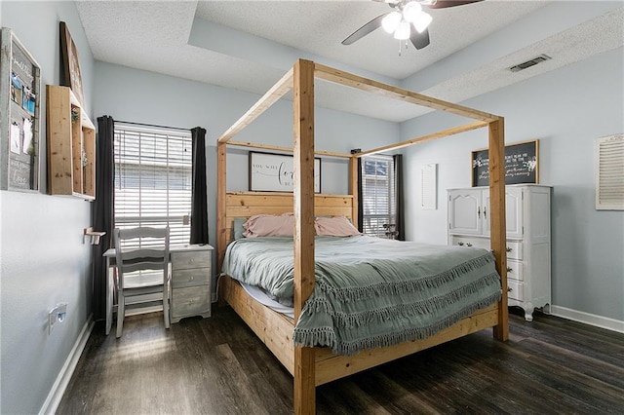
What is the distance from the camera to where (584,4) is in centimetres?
242

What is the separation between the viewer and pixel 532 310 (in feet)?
10.1

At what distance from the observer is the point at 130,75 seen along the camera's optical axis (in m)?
3.29

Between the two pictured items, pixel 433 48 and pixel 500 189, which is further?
pixel 433 48

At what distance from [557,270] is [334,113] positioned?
136 inches

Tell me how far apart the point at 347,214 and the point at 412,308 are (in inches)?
102

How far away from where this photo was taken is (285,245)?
2.98 m

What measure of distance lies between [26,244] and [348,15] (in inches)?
115

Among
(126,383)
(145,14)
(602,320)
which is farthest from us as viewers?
(602,320)

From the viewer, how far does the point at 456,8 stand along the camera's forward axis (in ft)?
8.80

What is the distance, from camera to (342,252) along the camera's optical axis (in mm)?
2582

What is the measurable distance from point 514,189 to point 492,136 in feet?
2.63

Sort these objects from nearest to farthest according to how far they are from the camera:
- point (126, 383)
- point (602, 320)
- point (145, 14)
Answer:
point (126, 383)
point (145, 14)
point (602, 320)

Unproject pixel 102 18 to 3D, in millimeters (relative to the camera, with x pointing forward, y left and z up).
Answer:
(2451, 1704, 1546)

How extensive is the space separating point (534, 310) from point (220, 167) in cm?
389

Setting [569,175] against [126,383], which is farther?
[569,175]

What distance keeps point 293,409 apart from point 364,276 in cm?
85

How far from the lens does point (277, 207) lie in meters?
3.94

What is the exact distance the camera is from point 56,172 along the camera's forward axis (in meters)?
1.67

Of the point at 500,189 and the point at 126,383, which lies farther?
the point at 500,189

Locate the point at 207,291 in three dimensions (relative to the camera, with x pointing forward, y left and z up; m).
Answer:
(3.10, 1.08, -0.87)

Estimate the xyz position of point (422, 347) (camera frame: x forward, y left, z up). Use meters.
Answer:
(2.13, -0.78, -0.99)

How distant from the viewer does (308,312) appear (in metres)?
1.63
